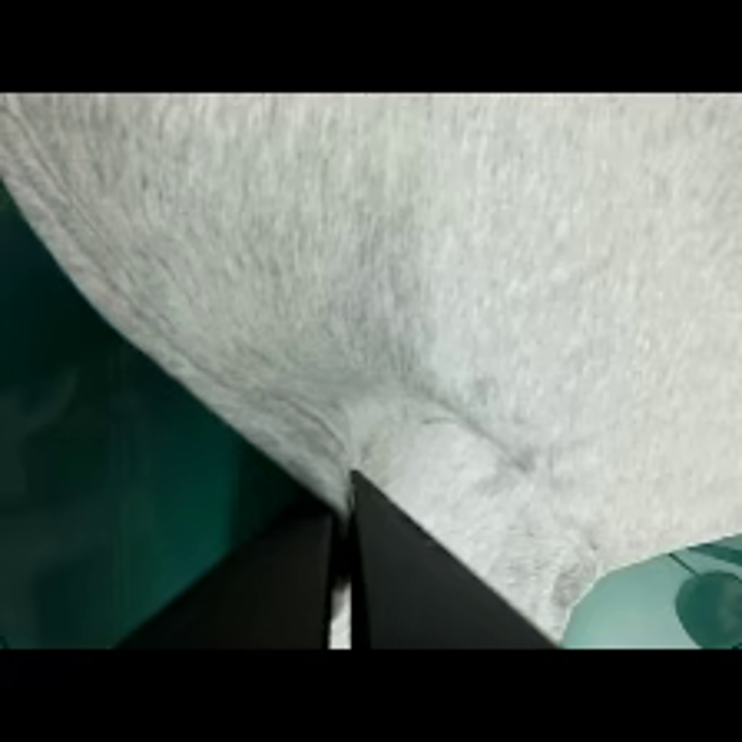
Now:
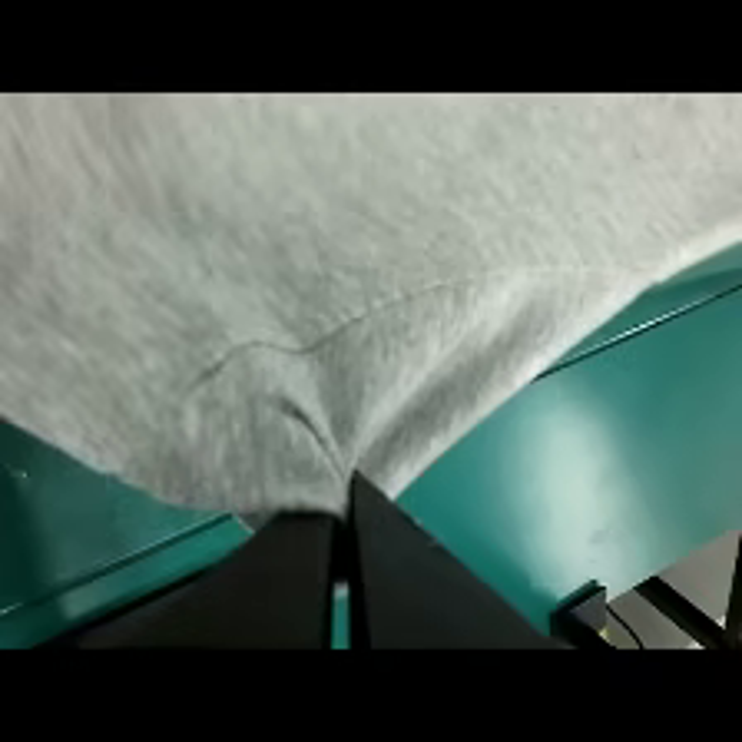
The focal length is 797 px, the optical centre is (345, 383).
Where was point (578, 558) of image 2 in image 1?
out of view
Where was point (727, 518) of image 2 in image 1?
out of view
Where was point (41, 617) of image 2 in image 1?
out of view
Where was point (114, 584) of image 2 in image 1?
out of view
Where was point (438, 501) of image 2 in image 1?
out of view
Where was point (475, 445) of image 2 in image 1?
out of view
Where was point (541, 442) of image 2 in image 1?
out of view
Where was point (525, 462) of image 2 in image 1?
out of view
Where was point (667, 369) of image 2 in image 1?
out of view
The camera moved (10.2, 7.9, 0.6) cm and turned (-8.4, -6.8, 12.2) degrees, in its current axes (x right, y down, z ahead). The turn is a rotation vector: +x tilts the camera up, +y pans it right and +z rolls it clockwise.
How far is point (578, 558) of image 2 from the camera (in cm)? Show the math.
Same point in image 1: out of view, so can't triangulate
Depth: about 45.7 cm
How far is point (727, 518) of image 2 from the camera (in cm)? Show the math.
Same point in image 1: out of view, so can't triangulate
Depth: about 51.5 cm
